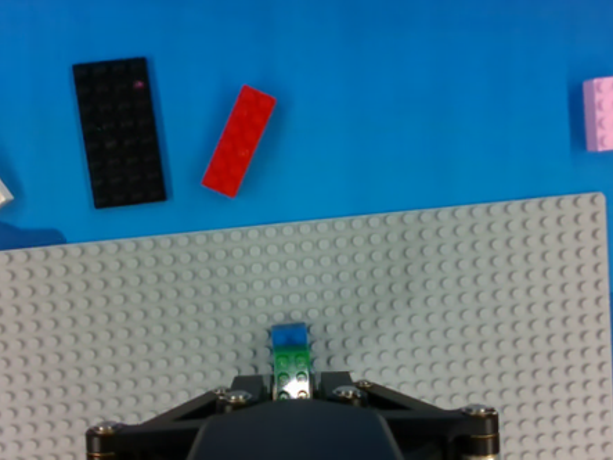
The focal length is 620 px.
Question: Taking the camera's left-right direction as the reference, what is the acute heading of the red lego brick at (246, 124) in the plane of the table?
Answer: around 66°

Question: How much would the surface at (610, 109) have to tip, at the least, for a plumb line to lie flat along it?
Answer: around 88°

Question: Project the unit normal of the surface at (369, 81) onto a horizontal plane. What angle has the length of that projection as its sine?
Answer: around 0°

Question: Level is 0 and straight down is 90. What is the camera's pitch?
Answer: around 82°

